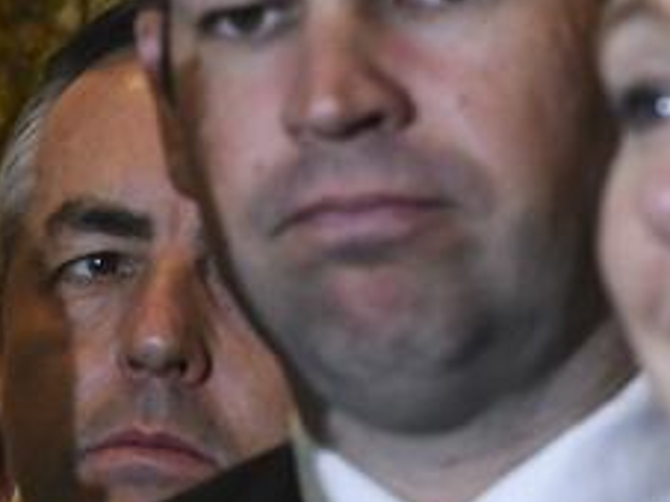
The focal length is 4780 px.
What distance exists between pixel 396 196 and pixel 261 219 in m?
0.10

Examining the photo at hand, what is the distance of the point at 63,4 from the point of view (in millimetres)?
5735

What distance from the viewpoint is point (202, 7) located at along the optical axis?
3.12 m

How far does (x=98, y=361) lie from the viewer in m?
4.13

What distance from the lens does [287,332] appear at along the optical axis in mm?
3109

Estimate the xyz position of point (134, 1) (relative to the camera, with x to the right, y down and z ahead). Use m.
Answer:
(-0.20, -0.24, 4.65)

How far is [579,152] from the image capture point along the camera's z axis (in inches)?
124

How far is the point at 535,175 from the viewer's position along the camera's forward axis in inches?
122

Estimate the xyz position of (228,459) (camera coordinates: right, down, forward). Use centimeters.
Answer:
(-9, 18, 408)

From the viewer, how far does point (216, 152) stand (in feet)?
10.2

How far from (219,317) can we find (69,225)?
0.19m

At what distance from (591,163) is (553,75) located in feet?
0.23

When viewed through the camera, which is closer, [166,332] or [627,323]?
[627,323]

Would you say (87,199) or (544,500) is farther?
(87,199)

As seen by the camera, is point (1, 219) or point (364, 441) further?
point (1, 219)

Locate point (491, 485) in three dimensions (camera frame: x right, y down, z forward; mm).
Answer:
(103, 154, 3148)

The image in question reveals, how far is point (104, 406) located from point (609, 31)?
1471mm

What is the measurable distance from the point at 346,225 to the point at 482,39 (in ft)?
0.51

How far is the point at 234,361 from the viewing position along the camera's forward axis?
13.4 ft

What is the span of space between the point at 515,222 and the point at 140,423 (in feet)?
3.40

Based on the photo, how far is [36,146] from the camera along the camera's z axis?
14.4 ft
